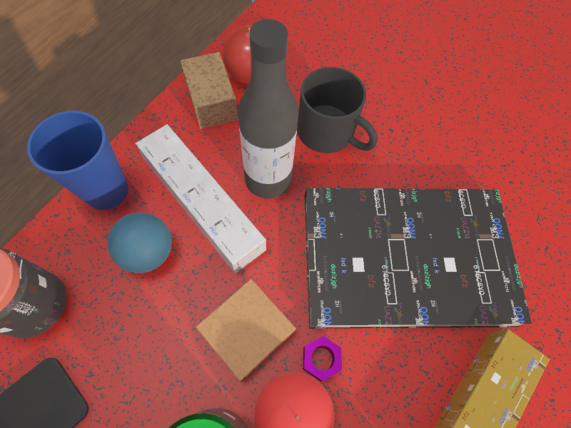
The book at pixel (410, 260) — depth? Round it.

Around 46 cm.

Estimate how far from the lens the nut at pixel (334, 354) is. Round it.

Around 42 cm.

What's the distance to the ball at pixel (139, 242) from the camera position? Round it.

Around 41 cm.

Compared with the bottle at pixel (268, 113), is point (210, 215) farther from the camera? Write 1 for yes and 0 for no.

1

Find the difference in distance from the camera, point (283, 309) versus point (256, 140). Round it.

Around 6 cm.

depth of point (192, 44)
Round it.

Around 106 cm.

